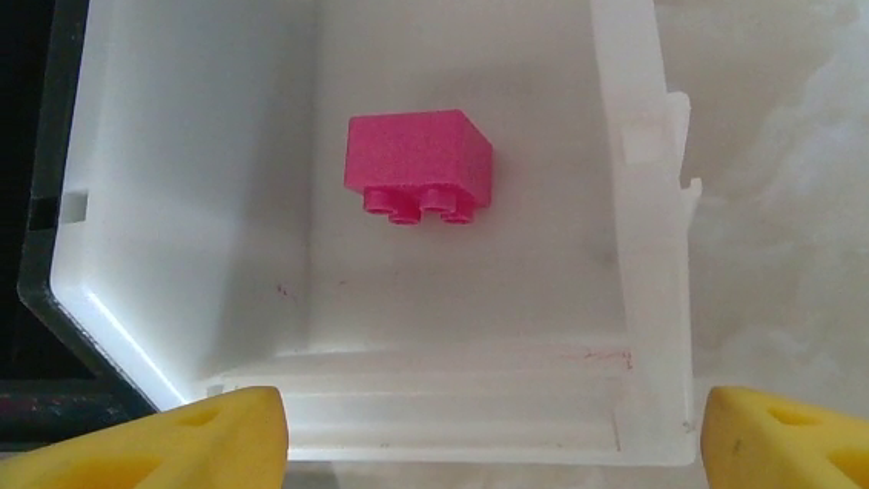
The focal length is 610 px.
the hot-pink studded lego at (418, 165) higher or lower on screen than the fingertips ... Higher.
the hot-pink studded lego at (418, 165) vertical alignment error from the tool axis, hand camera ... 1.1 cm up.
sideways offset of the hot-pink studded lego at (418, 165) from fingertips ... 1.9 cm to the left.
